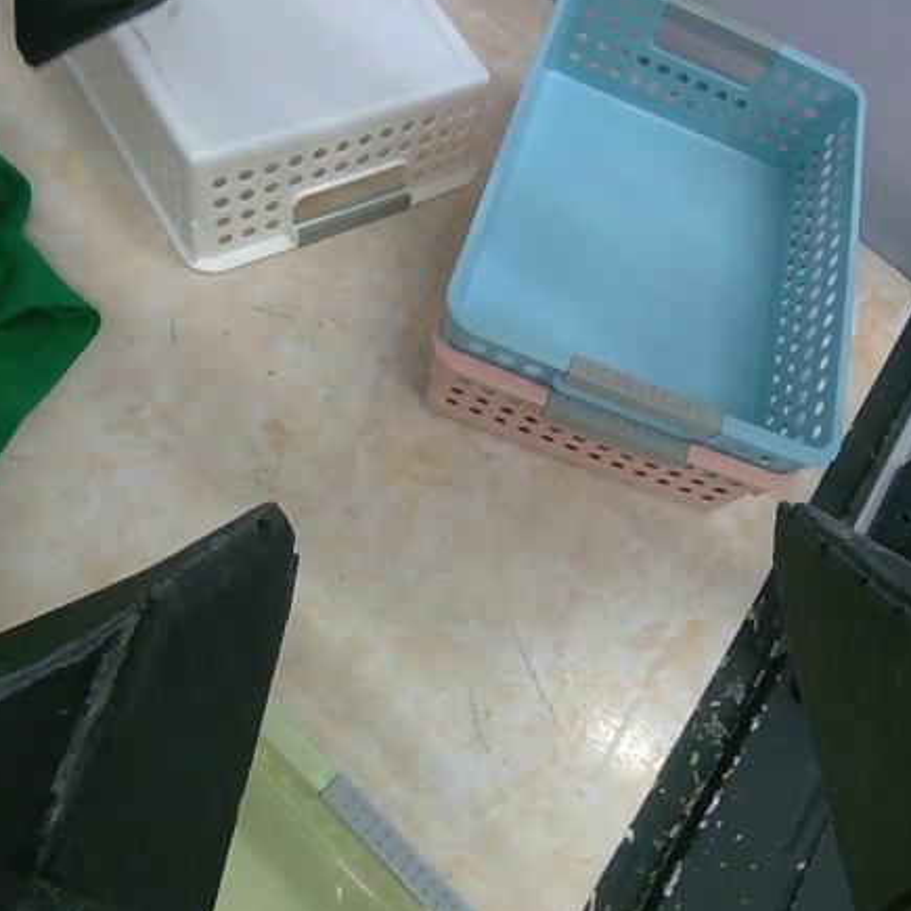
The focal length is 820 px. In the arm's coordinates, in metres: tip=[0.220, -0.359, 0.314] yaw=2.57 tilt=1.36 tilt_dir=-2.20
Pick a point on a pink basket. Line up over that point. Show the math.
Pink basket: pixel (474, 392)
Spot straight below the gripper: (379, 729)
Offset right in the image ~ 0.030 m
Offset up in the image ~ 0.166 m
Image right, in the arm's axes = (cos(yaw), sin(yaw)) = (cos(2.57), sin(2.57)) = (-0.841, 0.541)
Image up, in the arm's axes = (-sin(yaw), cos(yaw)) = (-0.541, -0.841)
Move = offset right * image right + offset up * image up = 0.030 * (-0.841, 0.541) + 0.166 * (-0.541, -0.841) = (-0.115, -0.123) m
New position = tip + move = (0.220, -0.359) + (-0.115, -0.123) = (0.105, -0.482) m
Length of the move = sqrt((-0.115)**2 + (-0.123)**2) = 0.168 m
Lined up before the move (within 0.02 m)? 0.168 >= 0.02, so no
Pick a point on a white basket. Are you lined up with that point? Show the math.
White basket: pixel (298, 99)
Spot straight below the gripper: (379, 729)
Offset right in the image ~ -0.082 m
Offset up in the image ~ 0.309 m
Image right, in the arm's axes = (cos(yaw), sin(yaw)) = (cos(2.57), sin(2.57)) = (-0.841, 0.541)
Image up, in the arm's axes = (-sin(yaw), cos(yaw)) = (-0.541, -0.841)
Move = offset right * image right + offset up * image up = -0.082 * (-0.841, 0.541) + 0.309 * (-0.541, -0.841) = (-0.098, -0.304) m
New position = tip + move = (0.220, -0.359) + (-0.098, -0.304) = (0.122, -0.663) m
Length of the move = sqrt((-0.098)**2 + (-0.304)**2) = 0.319 m
Lined up (within 0.02 m)? 0.319 >= 0.02, so no
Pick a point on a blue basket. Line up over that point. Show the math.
Blue basket: pixel (656, 262)
Spot straight below the gripper: (379, 729)
Offset right in the image ~ 0.151 m
Offset up in the image ~ 0.292 m
Image right, in the arm's axes = (cos(yaw), sin(yaw)) = (cos(2.57), sin(2.57)) = (-0.841, 0.541)
Image up, in the arm's axes = (-sin(yaw), cos(yaw)) = (-0.541, -0.841)
Move = offset right * image right + offset up * image up = 0.151 * (-0.841, 0.541) + 0.292 * (-0.541, -0.841) = (-0.285, -0.164) m
New position = tip + move = (0.220, -0.359) + (-0.285, -0.164) = (-0.065, -0.523) m
Length of the move = sqrt((-0.285)**2 + (-0.164)**2) = 0.329 m
Lined up before the move (within 0.02 m)? 0.329 >= 0.02, so no
